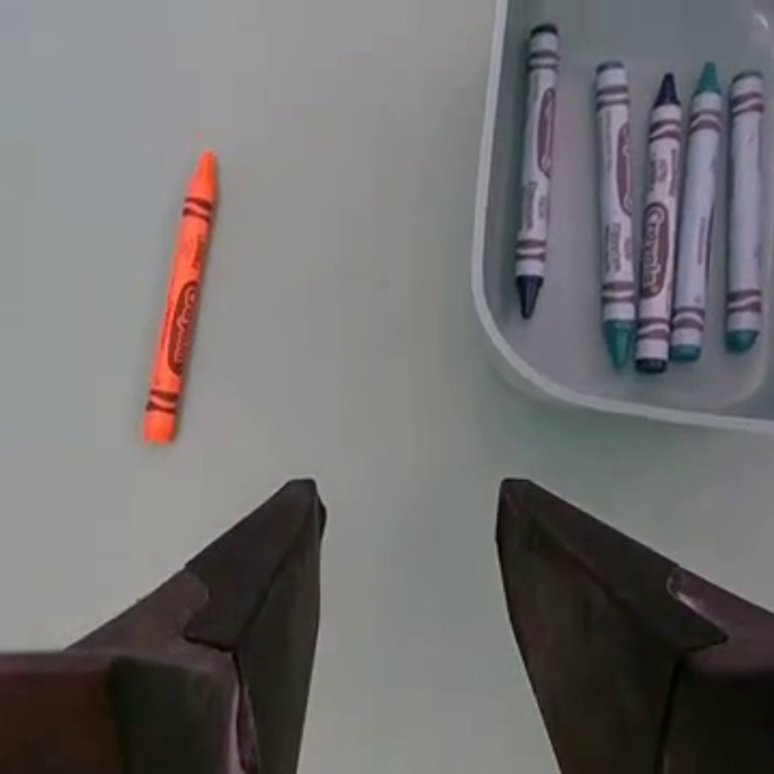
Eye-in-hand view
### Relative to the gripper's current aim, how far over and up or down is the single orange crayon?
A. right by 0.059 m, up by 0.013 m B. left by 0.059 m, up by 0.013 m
B.

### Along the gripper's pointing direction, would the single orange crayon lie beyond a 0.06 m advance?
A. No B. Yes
B.

